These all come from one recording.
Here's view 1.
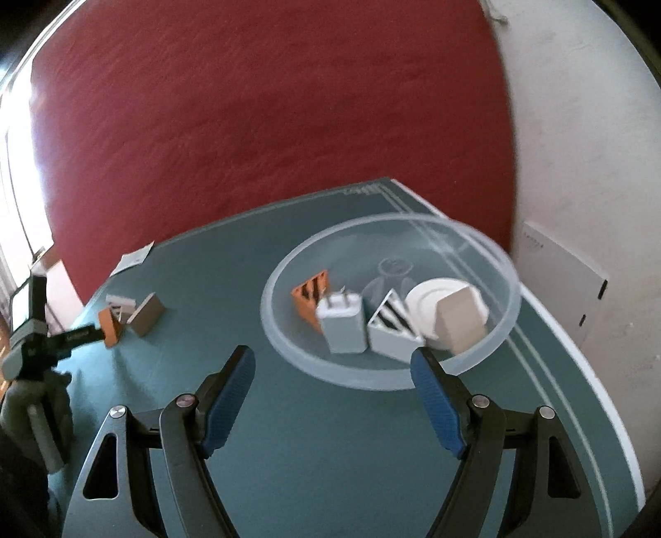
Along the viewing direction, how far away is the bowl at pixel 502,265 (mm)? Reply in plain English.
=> The camera depth at the bowl at pixel 502,265 is 184 mm.
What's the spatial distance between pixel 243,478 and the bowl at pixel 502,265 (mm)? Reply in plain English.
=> A string stretched from pixel 243,478 to the bowl at pixel 502,265 would measure 254 mm.
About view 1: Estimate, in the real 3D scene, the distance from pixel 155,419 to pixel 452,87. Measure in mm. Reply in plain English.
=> The 3D distance between pixel 155,419 and pixel 452,87 comes to 810 mm.
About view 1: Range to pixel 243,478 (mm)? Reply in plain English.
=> In camera coordinates, pixel 243,478 has a depth of 120 mm.
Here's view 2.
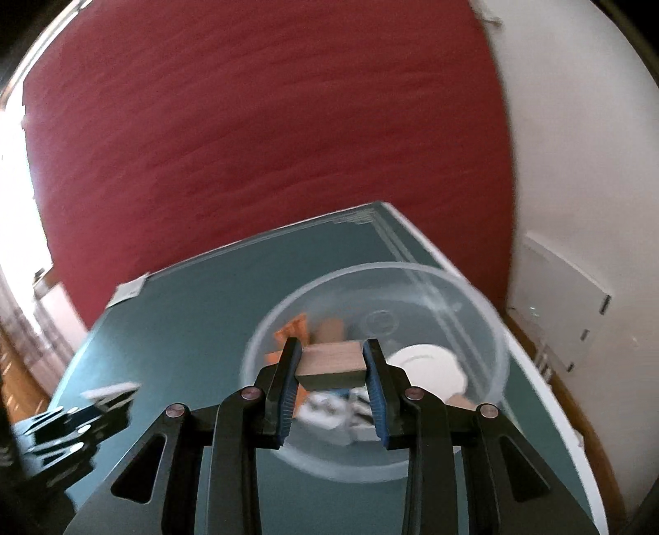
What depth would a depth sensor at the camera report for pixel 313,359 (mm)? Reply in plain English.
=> Along the camera's viewing axis, pixel 313,359 is 109 mm out.
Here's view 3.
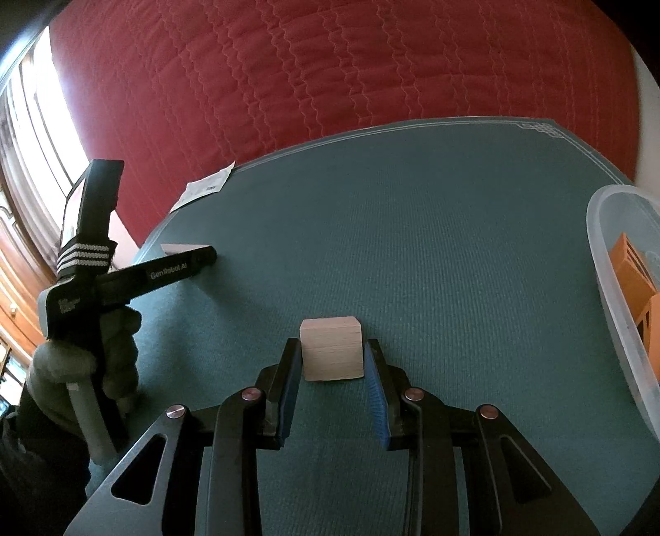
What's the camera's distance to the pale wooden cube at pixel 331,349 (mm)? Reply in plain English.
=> The camera depth at the pale wooden cube at pixel 331,349 is 121 mm.
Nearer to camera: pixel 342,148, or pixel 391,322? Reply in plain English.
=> Of pixel 342,148 and pixel 391,322, the one in front from the camera's view is pixel 391,322.
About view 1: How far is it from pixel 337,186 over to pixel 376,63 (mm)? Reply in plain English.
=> From pixel 337,186 to pixel 376,63 it is 347 mm.
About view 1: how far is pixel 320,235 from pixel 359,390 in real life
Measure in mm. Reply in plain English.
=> In the real scene, pixel 359,390 and pixel 320,235 are separated by 181 mm, point to point.
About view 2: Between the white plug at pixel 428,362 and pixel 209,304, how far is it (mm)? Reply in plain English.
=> Between pixel 209,304 and the white plug at pixel 428,362, the distance is 322 mm.
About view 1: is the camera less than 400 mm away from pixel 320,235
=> Yes
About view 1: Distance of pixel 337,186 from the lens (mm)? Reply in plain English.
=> The camera sees pixel 337,186 at a depth of 611 mm.
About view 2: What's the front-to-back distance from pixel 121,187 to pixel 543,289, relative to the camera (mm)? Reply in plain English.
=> Along the optical axis, pixel 543,289 is offset behind pixel 121,187 by 148 mm.
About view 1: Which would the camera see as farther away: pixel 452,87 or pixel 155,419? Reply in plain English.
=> Comparing pixel 155,419 and pixel 452,87, the more distant object is pixel 452,87.
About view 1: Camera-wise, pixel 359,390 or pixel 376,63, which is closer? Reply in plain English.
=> Between pixel 359,390 and pixel 376,63, the one more in the foreground is pixel 359,390.
